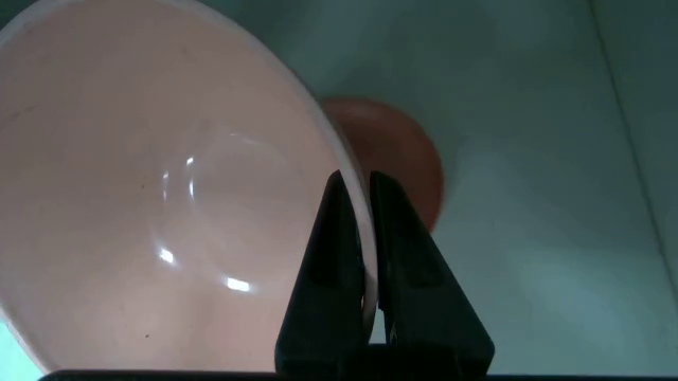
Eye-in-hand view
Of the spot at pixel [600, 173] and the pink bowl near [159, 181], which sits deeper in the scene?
the spot at pixel [600, 173]
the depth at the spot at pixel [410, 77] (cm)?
31.4 centimetres
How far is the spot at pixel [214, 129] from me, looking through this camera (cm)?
16.2 centimetres
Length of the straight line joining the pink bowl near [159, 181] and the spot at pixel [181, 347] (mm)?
81 millimetres
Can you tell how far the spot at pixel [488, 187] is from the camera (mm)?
268 millimetres
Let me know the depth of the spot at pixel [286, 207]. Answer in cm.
16.3 centimetres
